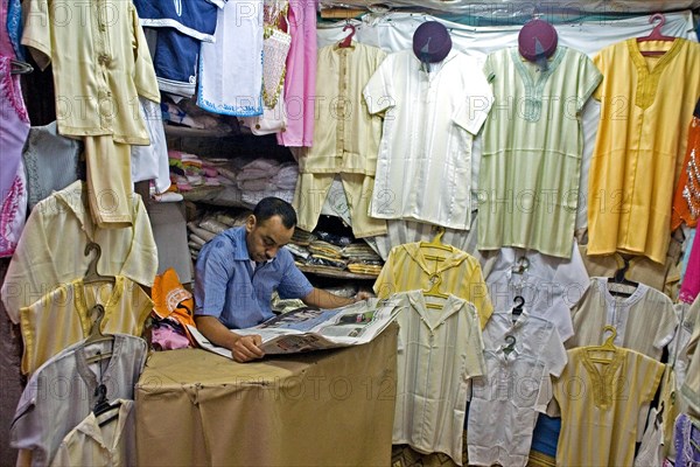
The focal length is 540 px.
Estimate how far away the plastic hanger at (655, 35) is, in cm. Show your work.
Edge pixels: (664, 16), (641, 53)
Actual span ≈ 20.1 cm
Span in pixels = √((664 - 641)² + (53 - 16)²) = 44 px
Distance from the camera = focal length × actual span / span in pixels = 540 × 20.1 / 44 = 246.7 cm
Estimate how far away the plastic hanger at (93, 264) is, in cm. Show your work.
Edge pixels: (91, 241), (91, 283)
Actual span ≈ 13.0 cm
Span in pixels = 283 - 241 = 42 px
Distance from the camera = focal length × actual span / span in pixels = 540 × 13.0 / 42 = 167.1 cm
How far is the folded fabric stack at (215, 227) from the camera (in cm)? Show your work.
Edge pixels: (189, 252), (248, 212)
Actual span ≈ 38.0 cm
Span in pixels = √((248 - 189)² + (252 - 212)²) = 71 px
Distance from the camera = focal length × actual span / span in pixels = 540 × 38.0 / 71 = 289.0 cm
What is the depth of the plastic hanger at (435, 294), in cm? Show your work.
Edge pixels: (433, 275), (439, 309)
Actual span ≈ 17.4 cm
Span in pixels = √((439 - 433)² + (309 - 275)²) = 35 px
Distance from the camera = focal length × actual span / span in pixels = 540 × 17.4 / 35 = 268.5 cm
